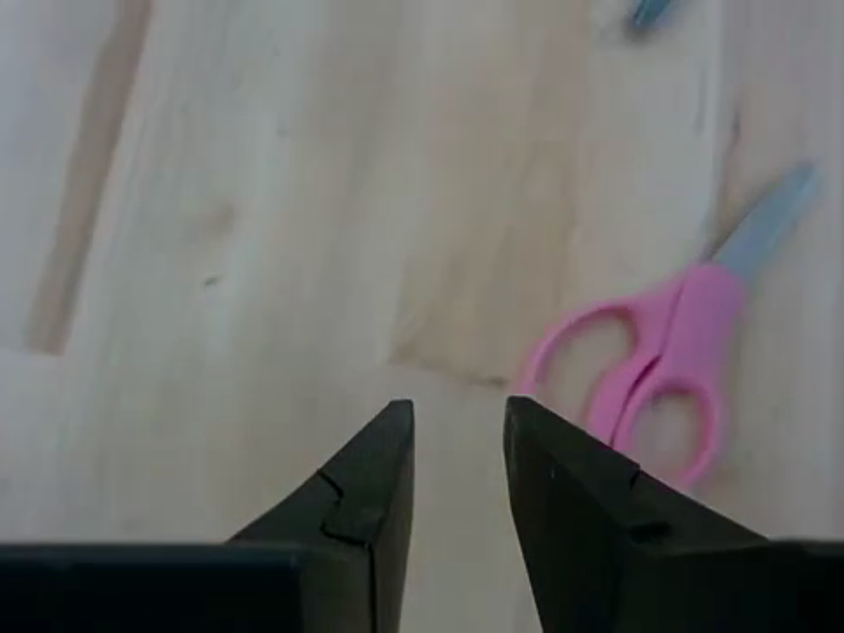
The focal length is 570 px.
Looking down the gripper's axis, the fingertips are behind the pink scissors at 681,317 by 6 cm.
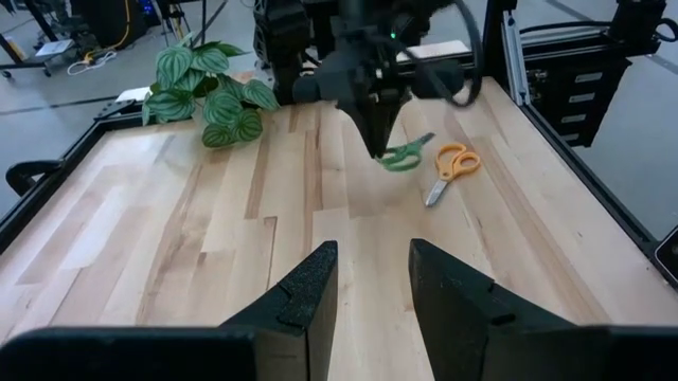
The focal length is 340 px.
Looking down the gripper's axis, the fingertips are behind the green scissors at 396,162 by 35 cm.
